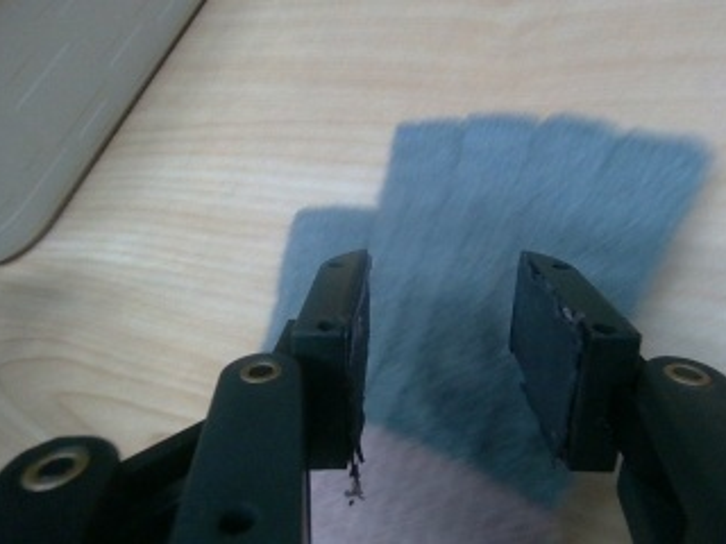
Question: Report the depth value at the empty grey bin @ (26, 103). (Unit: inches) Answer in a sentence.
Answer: Seen from the camera, the empty grey bin @ (26, 103) lies at a depth of 8.2 inches.

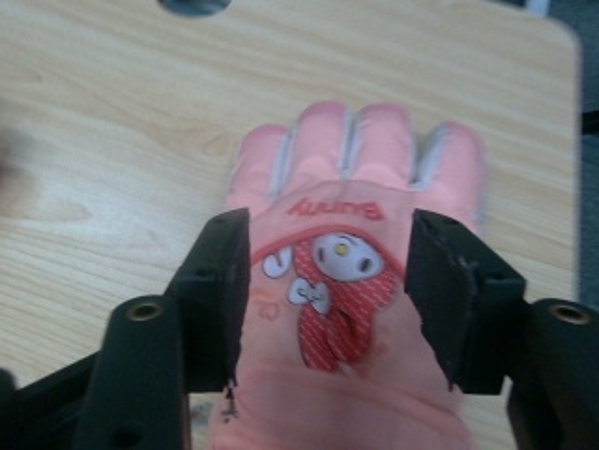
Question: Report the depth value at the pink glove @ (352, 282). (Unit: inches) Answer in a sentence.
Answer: Seen from the camera, the pink glove @ (352, 282) lies at a depth of 5.2 inches.

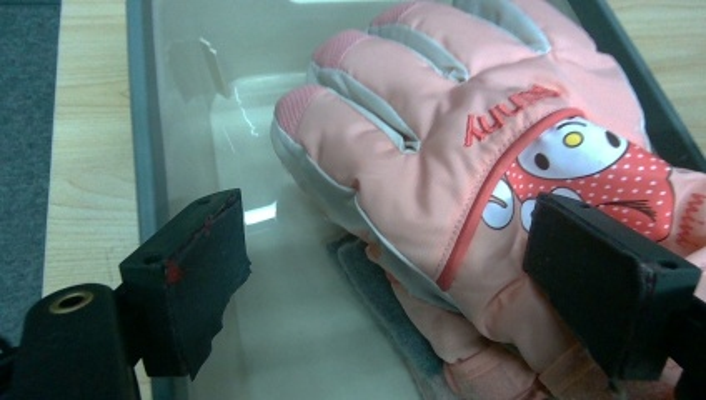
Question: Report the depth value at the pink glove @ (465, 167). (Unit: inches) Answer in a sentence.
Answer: Seen from the camera, the pink glove @ (465, 167) lies at a depth of 3.7 inches.

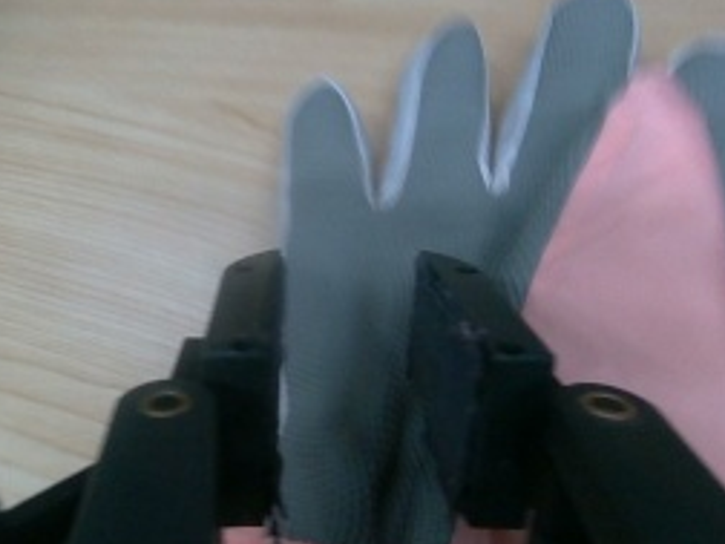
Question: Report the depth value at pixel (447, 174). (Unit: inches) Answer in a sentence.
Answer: Seen from the camera, pixel (447, 174) lies at a depth of 6.7 inches.

